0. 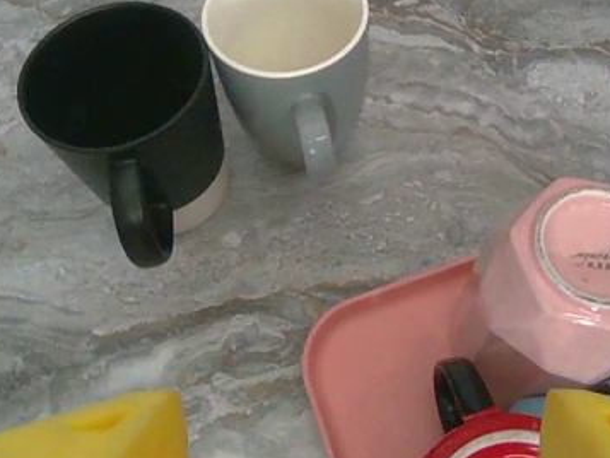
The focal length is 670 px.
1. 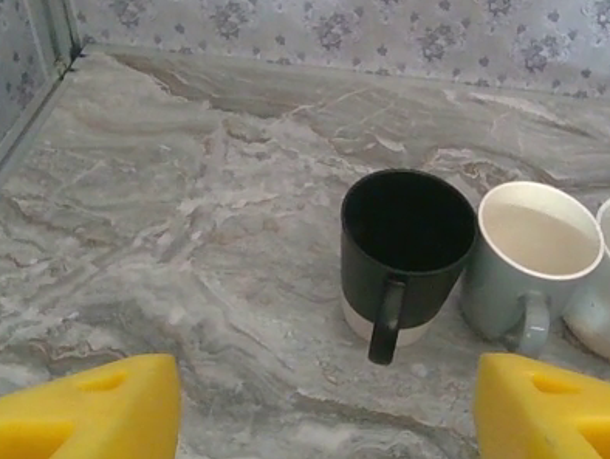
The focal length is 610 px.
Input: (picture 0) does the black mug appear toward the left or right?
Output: Left.
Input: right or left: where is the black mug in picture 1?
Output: Right.
